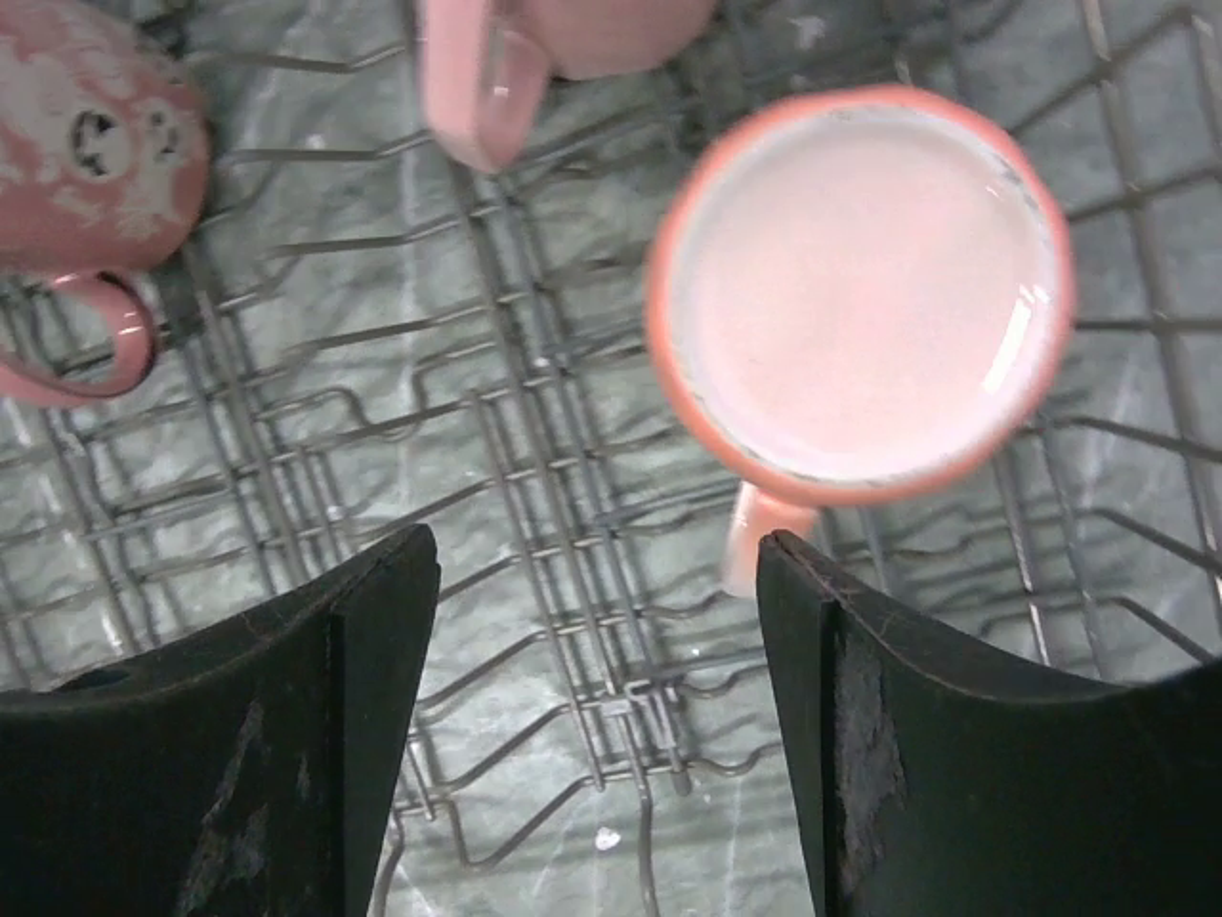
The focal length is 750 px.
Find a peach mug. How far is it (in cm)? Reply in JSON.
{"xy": [860, 277], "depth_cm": 14.1}
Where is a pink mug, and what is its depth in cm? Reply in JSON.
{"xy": [104, 142], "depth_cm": 21.1}
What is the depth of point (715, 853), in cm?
27.9
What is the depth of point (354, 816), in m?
0.10
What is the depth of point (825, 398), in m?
0.14
